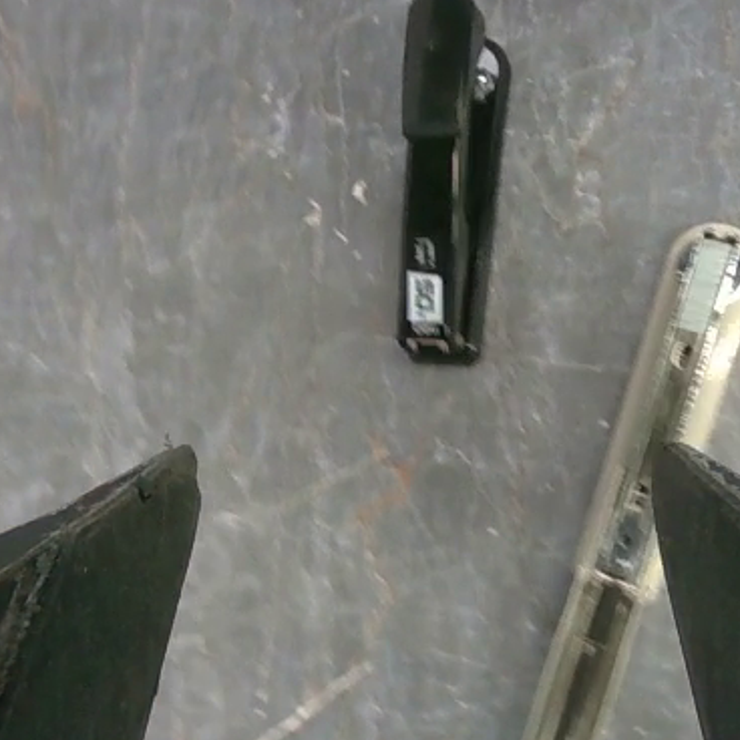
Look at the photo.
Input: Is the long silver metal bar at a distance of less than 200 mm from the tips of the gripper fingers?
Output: yes
